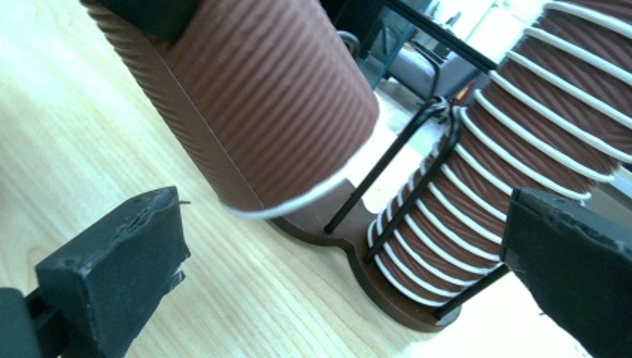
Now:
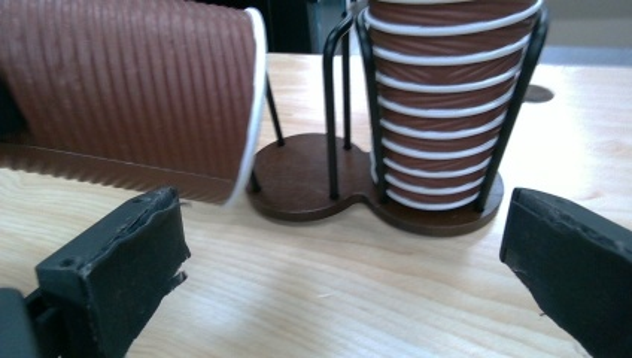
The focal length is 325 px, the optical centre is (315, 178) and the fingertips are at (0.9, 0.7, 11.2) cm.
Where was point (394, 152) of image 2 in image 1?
[409, 229]
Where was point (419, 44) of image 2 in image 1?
[498, 164]
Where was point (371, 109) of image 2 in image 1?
[417, 187]
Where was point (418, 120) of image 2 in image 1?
[449, 217]
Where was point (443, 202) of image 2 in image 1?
[416, 292]
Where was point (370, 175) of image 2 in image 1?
[366, 232]
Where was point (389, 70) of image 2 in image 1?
[457, 167]
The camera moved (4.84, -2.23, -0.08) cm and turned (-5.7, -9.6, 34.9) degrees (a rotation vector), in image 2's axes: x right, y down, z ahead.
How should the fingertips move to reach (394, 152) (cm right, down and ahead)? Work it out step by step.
In image 1: (409, 229)
Lens distortion: small
Without the rotation = (409, 229) rotated by (5.7, 9.6, -34.9) degrees = (472, 117)
Shift in x = 472 - 394 = 78 px
Pixels from centre = 472 - 315 = 157 px
Depth = (focal length * move right - pixels from centre * move ahead) / shift = (325 * 4.84 - 157 * (-0.08)) / 78 = (1573 - (-12.56)) / 78 = 1585.56 / 78 = 20.3 cm
Right of the camera = (x - centre x) * depth / focal length = (394 - 315) * 20.3 / 325 = 4.9 cm
Down from the camera = (y - centre y) * depth / focal length = (152 - 178) * 20.3 / 325 = -1.6 cm
From the fingertips = (right, down, depth) - fingertips = (4.9, -1.6, 20.3) - (0.9, 0.7, 11.2) = (4.0, -2.3, 9.1) cm
Would closing now pinch that exact spot? no
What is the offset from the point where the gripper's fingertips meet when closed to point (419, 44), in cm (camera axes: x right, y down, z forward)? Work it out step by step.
In image 1: (498, 164)
Lens distortion: small
Without the rotation = (498, 164) rotated by (5.7, 9.6, -34.9) degrees = (522, -5)
Shift in x = 522 - 419 = 103 px
Pixels from centre = 522 - 315 = 207 px
Depth = (focal length * move right - pixels from centre * move ahead) / shift = (325 * 4.84 - 207 * (-0.08)) / 103 = (1573 - (-16.56)) / 103 = 1589.56 / 103 = 15.4 cm
Right of the camera = (x - centre x) * depth / focal length = (419 - 315) * 15.4 / 325 = 4.9 cm
Down from the camera = (y - centre y) * depth / focal length = (44 - 178) * 15.4 / 325 = -6.3 cm
From the fingertips = (right, down, depth) - fingertips = (4.9, -6.3, 15.4) - (0.9, 0.7, 11.2) = (4.0, -7.0, 4.2) cm
Would closing now pinch that exact spot? no
